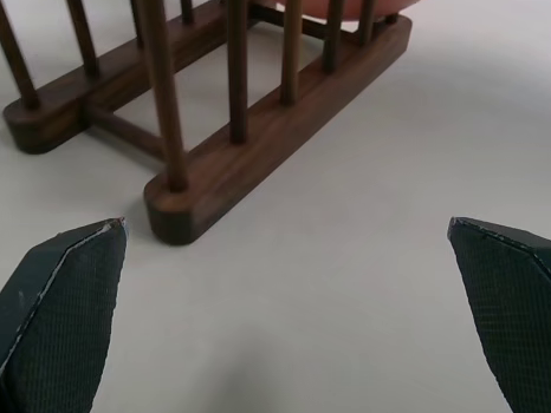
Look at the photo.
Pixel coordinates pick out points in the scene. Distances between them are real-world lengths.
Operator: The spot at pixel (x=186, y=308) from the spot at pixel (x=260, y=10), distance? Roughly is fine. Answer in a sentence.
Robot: My estimate is 0.22 metres.
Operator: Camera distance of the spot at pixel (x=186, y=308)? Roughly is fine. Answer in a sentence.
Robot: The depth is 0.16 metres.
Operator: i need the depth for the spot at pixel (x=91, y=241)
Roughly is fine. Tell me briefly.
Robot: Somewhere near 0.08 metres.
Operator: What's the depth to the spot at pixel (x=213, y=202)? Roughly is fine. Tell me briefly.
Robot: Looks like 0.18 metres.
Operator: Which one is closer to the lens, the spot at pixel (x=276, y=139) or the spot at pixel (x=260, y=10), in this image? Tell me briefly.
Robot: Should be the spot at pixel (x=276, y=139).
